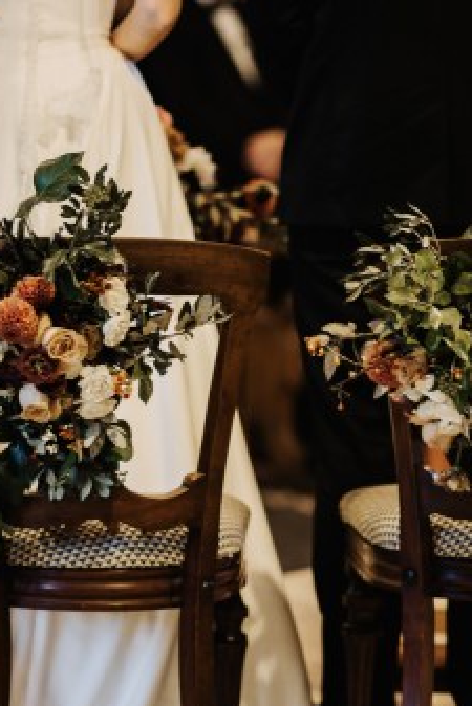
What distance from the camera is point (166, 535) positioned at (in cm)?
379

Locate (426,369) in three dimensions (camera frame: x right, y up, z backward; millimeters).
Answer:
(311, -27, -3702)

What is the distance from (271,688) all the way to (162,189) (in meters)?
0.99

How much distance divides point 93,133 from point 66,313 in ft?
2.46

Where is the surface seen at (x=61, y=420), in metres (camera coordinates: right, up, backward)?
(-0.28, -0.11, -3.67)

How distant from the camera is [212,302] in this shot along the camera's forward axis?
3694mm

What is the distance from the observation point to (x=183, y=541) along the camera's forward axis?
3.81 metres

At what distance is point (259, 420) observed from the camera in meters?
9.23

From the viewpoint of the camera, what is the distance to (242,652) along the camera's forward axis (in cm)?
415

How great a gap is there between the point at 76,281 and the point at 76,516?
392 mm

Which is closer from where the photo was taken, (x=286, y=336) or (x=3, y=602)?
(x=3, y=602)

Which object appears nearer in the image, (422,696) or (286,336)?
(422,696)

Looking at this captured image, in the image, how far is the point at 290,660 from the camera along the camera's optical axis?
4.38 metres

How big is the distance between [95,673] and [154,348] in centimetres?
82

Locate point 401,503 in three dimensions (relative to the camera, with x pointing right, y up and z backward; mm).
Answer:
(282, -257, -3863)

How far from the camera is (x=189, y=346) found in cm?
437

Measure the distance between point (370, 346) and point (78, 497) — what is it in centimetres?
54

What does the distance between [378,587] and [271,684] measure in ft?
1.23

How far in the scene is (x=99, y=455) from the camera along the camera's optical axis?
146 inches

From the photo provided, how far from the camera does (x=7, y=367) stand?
12.0 ft
